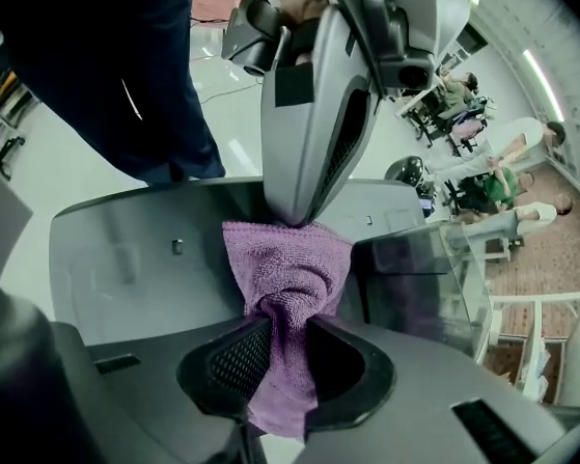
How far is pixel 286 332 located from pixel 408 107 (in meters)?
2.701

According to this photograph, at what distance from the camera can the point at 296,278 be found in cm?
9.8

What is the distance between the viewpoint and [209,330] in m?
0.067

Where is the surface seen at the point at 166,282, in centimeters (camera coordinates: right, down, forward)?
(-9.2, 3.7, 9.6)

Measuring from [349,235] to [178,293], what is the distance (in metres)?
0.163

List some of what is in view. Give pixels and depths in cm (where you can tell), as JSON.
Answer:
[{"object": "dark glossy insert", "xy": [410, 280], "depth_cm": 9.7}, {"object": "stand", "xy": [119, 261]}, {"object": "purple cloth", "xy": [285, 269], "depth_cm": 10.0}]

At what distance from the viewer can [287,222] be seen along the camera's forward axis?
0.331 feet

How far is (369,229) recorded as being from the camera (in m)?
0.172

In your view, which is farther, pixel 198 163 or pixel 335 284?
pixel 198 163

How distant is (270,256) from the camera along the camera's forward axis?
4.02 inches

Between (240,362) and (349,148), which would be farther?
(349,148)

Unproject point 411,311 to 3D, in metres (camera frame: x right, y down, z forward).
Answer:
(0.094, 0.062, 0.095)

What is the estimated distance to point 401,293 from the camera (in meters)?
0.105

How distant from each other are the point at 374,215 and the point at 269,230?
141 mm

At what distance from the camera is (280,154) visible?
6.6cm

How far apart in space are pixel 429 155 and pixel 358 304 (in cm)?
287.9

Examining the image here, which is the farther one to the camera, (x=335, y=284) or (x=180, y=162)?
(x=180, y=162)

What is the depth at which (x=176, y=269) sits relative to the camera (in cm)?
10.0
